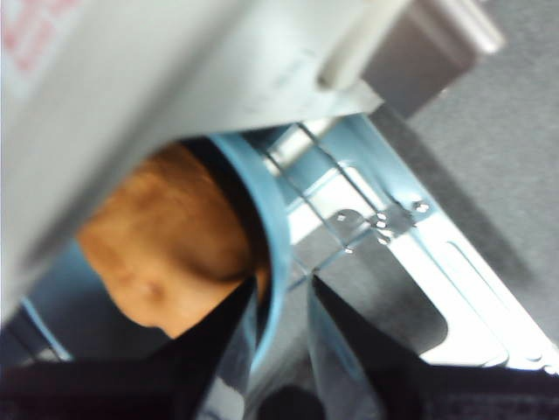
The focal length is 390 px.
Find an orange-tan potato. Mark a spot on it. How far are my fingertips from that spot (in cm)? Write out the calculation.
Where the fingertips would meet: at (286, 284), depth: about 13.4 cm
Orange-tan potato: at (169, 254), depth: about 13.7 cm
Forward = object depth - fingertip depth = 13.7 - 13.4 = 0.3 cm
Right of the fingertips: about -4.0 cm
Down from the fingertips: about -1.0 cm
Distance = sqrt(forward^2 + right^2 + down^2) = sqrt(0.3^2 + (-4.0)^2 + (-1.0)^2) = 4.1 cm
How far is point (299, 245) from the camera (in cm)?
27.7
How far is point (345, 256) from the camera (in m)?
0.267
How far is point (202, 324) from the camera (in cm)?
9.5
